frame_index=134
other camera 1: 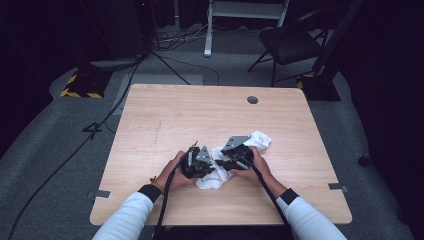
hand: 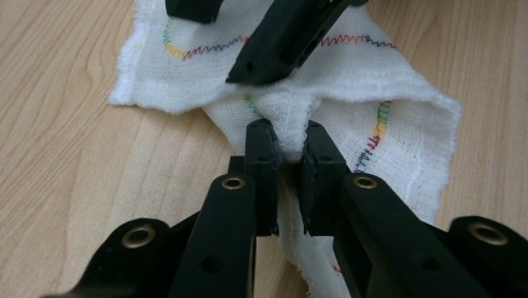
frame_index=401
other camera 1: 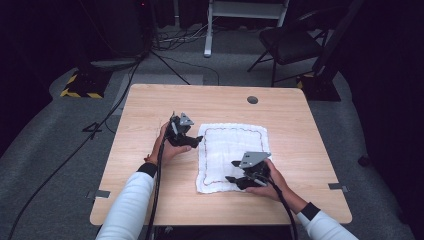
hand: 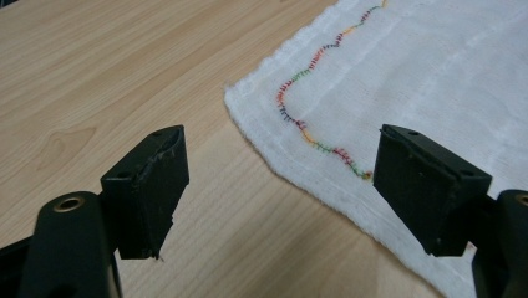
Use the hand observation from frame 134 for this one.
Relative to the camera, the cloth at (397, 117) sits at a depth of eleven centimetres.
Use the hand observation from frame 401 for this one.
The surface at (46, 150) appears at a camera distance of sixteen centimetres.
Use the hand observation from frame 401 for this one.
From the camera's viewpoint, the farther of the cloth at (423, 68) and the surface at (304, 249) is the cloth at (423, 68).
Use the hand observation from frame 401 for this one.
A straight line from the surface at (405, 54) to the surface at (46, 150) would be twenty-four centimetres long.
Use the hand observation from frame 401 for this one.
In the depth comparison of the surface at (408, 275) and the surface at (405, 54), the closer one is the surface at (408, 275).
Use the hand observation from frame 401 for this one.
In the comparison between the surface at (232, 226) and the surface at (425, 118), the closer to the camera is the surface at (232, 226).
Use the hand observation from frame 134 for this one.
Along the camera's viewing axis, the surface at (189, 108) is eleven centimetres out.
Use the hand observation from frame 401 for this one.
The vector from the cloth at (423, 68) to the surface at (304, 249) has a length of fifteen centimetres.
